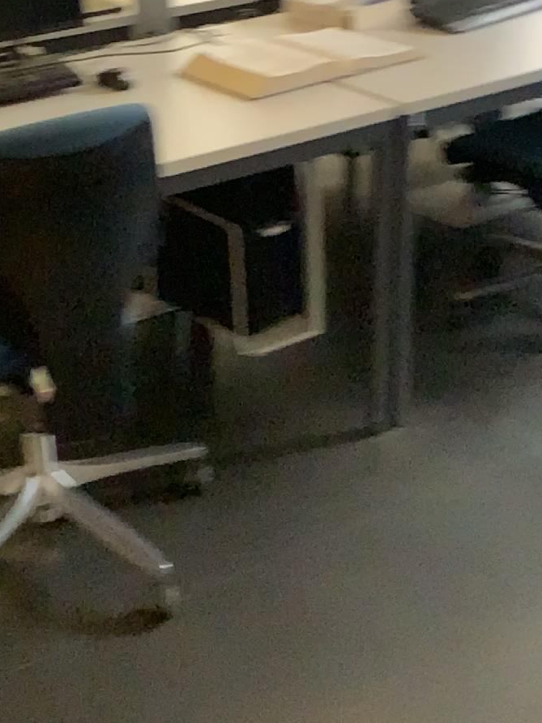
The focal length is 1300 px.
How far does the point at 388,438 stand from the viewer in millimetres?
2800

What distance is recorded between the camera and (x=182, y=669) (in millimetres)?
2170

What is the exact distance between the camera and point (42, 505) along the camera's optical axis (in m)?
2.42

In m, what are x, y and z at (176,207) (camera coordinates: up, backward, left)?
(0.34, -2.81, 0.21)

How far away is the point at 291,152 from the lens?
7.62 feet

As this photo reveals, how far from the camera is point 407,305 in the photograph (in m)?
3.27

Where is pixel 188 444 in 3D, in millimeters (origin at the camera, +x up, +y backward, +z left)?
(-162, -2562, 162)

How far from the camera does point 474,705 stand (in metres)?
2.10

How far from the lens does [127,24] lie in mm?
3097

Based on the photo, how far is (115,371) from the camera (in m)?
2.23

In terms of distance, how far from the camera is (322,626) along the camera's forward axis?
2263mm

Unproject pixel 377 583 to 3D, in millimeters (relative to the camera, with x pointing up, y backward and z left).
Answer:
(-391, -2366, -185)
